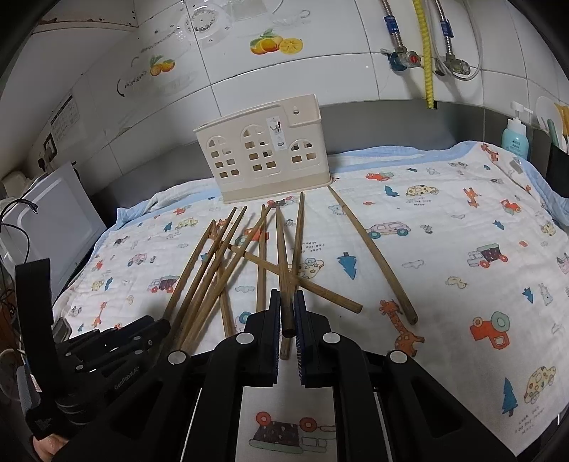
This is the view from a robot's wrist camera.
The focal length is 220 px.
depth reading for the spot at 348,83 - 0.34 metres
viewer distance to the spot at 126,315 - 0.22 metres
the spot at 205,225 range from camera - 0.34 metres
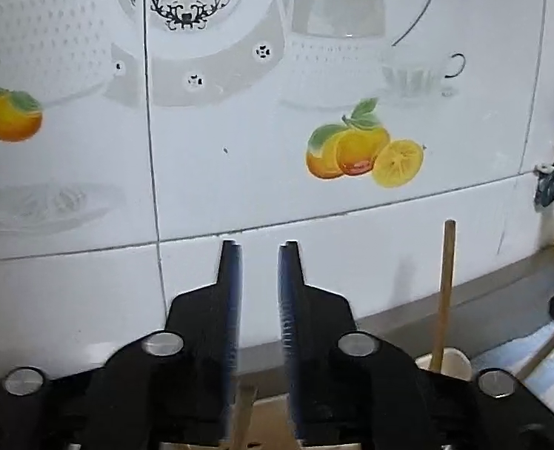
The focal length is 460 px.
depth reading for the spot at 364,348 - 0.08 metres
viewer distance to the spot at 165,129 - 0.25 metres
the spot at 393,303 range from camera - 0.41 metres
